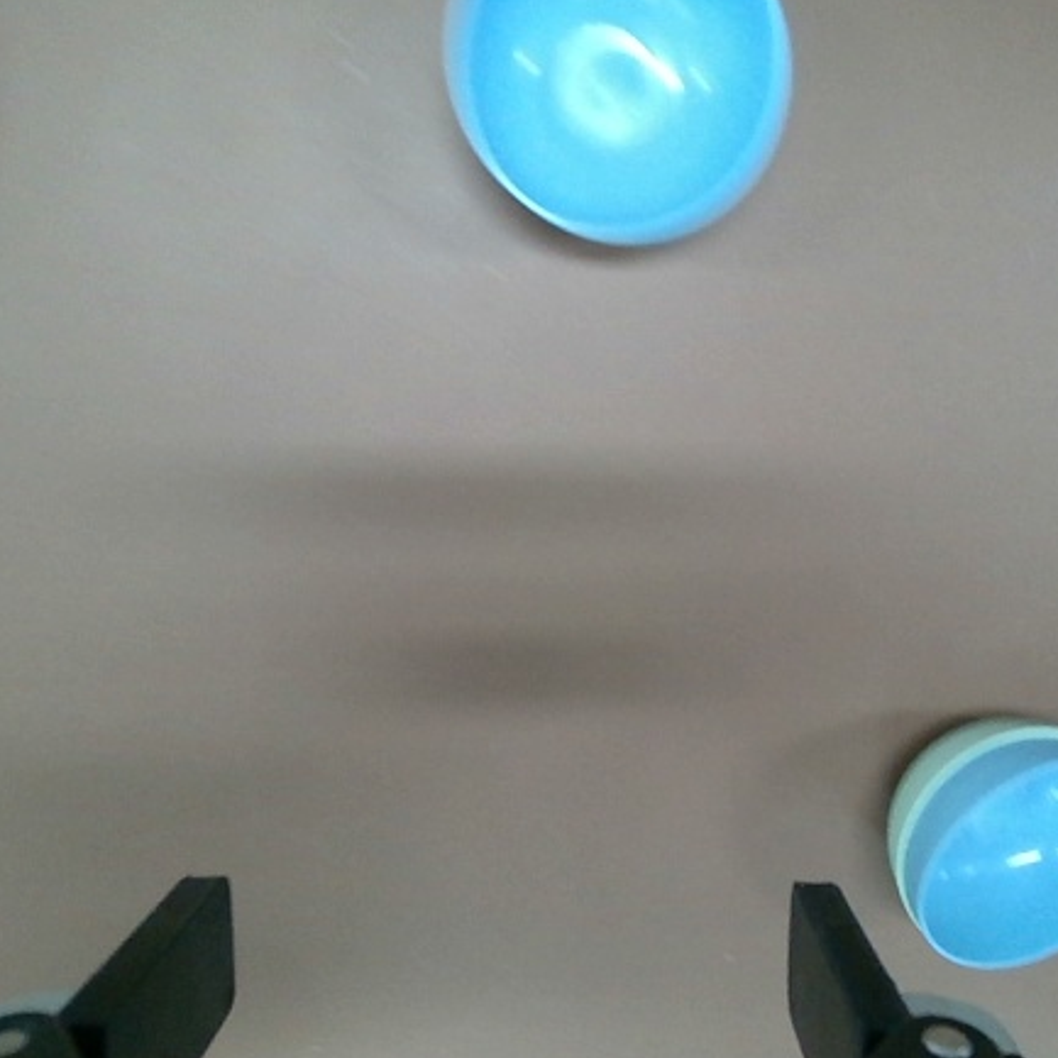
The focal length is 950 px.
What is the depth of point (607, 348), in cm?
45.1
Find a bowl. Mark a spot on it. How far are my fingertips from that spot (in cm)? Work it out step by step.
Where the fingertips would meet: at (515, 903), depth ≈ 16.4 cm
Bowl: at (619, 76), depth ≈ 41.8 cm
Ahead = object depth - fingertip depth = 41.8 - 16.4 = 25.4 cm
Right of the fingertips ≈ 3.0 cm
Down from the fingertips ≈ -27.0 cm
Total distance = √(ahead² + right² + down²) = √(25.4² + 3.0² + (-27.0)²) = 37.2 cm
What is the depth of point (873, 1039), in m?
0.111
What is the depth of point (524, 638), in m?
0.479
